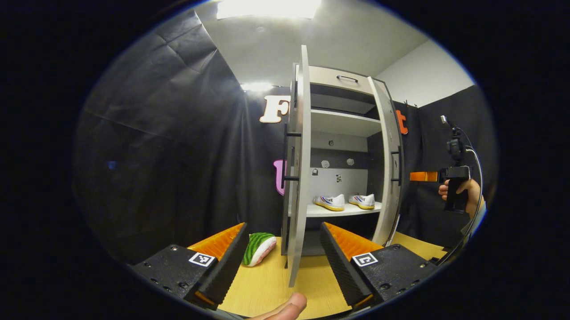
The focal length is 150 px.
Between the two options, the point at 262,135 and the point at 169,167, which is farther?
the point at 262,135

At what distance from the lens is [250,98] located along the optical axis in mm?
1140

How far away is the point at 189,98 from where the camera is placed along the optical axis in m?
0.474

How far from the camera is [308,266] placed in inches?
18.18

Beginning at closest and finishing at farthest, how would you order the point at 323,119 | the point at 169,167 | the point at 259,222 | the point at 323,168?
the point at 169,167
the point at 323,119
the point at 323,168
the point at 259,222

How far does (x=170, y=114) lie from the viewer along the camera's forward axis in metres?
0.385

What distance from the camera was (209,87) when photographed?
24.13 inches

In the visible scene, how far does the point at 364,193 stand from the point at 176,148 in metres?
1.065

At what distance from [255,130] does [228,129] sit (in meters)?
0.234

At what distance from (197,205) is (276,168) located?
636mm

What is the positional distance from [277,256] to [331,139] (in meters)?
0.812

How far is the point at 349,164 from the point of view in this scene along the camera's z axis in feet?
2.707

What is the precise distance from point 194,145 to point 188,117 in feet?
0.513

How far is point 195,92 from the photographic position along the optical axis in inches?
19.88

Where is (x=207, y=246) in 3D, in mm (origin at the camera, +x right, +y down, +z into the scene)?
(-62, 76, 82)

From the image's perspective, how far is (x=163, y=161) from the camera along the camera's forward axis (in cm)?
38.1

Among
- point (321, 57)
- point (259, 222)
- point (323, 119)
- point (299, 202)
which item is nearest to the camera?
point (299, 202)

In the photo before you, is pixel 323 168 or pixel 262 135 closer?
pixel 323 168

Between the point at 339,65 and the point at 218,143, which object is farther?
the point at 339,65

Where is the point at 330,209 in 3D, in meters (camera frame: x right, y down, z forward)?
(0.188, 0.220, 0.535)

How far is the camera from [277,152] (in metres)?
1.085

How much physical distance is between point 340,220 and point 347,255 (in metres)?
0.781

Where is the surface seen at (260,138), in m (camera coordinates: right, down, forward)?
(-0.190, -0.217, 1.096)
